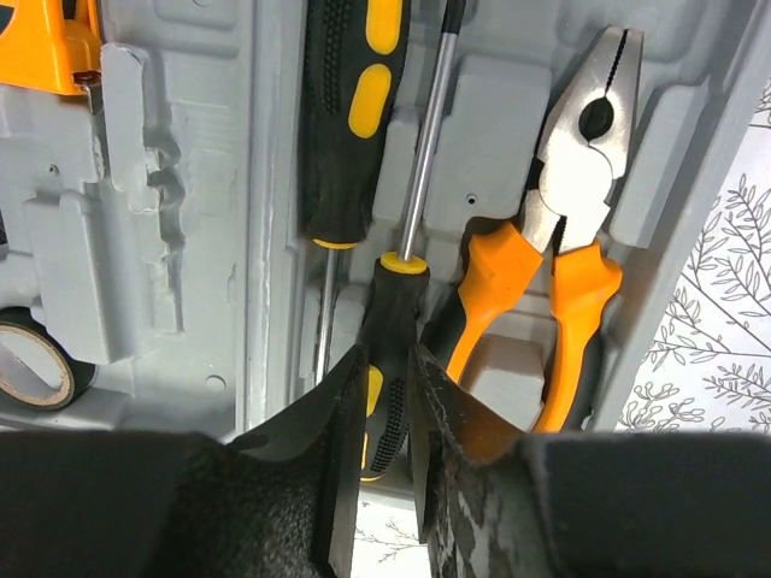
If y coordinates were measured upward from the bottom edge of the photo, which of the pliers at x=582, y=151 or the screwdriver at x=400, y=277 would have the smaller y?
Answer: The screwdriver.
Does nudging the screwdriver at x=400, y=277 on its right side, as the camera sees it, move it closer or farther, relative to the pliers at x=582, y=151?
Answer: Farther.
Would a block dropped immediately to the image-left of the pliers at x=582, y=151 crowd the space between the pliers at x=582, y=151 and the screwdriver at x=400, y=277?
Answer: Yes.
To drag a selection box from the center of the screwdriver at x=400, y=277 to the center of the pliers at x=582, y=151 in top-origin pixel coordinates, would the y displacement be negative or positive?
Answer: Negative.
